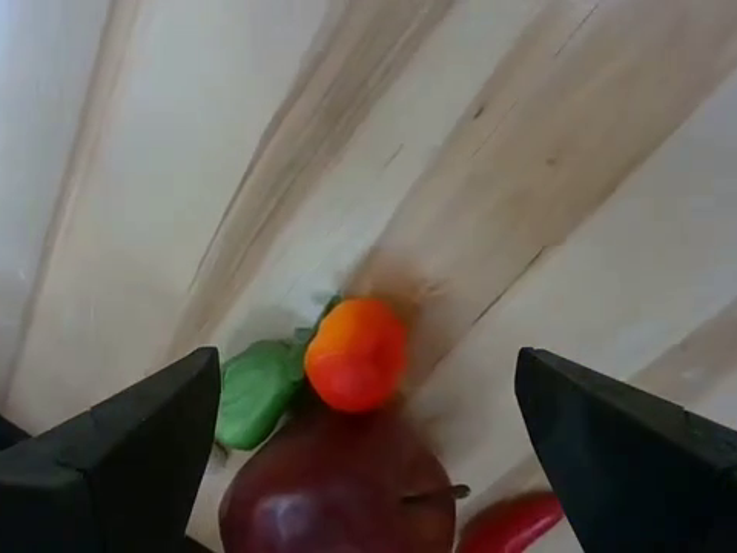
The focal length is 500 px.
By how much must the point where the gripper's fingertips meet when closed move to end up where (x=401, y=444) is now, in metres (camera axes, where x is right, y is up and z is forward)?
(0.010, -0.032, 0.045)

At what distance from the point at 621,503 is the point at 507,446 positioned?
0.336ft

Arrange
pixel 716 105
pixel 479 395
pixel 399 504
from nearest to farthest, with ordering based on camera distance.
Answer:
pixel 716 105
pixel 399 504
pixel 479 395

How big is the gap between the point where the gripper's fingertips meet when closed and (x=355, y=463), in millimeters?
47

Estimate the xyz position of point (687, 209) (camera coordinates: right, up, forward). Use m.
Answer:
(0.080, 0.017, 0.132)

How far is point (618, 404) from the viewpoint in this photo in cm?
8.0

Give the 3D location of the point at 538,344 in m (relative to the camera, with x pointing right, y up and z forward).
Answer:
(0.052, -0.021, 0.157)

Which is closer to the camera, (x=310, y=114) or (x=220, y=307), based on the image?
(x=310, y=114)

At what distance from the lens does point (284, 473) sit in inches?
5.63

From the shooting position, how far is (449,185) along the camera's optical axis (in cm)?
14.0

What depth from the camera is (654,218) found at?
0.135m

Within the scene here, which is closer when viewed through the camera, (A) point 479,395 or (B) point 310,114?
(B) point 310,114

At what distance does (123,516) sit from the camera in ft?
0.210

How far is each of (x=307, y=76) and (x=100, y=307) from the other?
122mm

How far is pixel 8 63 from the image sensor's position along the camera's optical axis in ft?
0.485

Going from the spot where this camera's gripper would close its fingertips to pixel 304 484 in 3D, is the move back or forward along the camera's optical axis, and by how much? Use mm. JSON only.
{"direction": "forward", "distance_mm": 30}

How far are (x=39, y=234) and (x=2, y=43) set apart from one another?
0.214 feet

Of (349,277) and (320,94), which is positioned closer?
(320,94)

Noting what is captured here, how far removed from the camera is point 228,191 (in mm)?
154

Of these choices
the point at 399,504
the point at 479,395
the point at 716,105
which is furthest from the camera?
the point at 479,395

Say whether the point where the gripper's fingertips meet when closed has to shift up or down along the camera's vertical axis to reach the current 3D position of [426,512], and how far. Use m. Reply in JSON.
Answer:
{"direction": "down", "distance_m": 0.049}

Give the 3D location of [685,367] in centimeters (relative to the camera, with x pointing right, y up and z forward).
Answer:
(9.1, -2.7, 15.1)

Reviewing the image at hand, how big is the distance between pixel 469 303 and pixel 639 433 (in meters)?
0.083

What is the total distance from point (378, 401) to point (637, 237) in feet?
0.274

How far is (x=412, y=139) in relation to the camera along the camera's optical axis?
0.449 feet

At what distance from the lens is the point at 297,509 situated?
13.8 cm

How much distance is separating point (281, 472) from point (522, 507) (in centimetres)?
9.3
